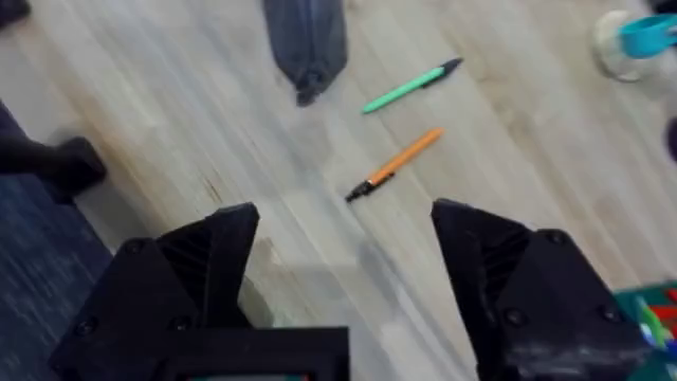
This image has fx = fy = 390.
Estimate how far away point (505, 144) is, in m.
0.49
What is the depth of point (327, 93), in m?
0.44
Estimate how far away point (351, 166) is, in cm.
44.2
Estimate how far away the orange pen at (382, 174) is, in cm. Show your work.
Real size ≈ 14.5 cm
Edge pixels: (347, 202), (442, 129)
Size in the image = √((442 - 347)² + (202 - 129)²) = 120 px
Distance = focal length · real size / size in the image = 390 · 14.5 / 120 = 47.1 cm
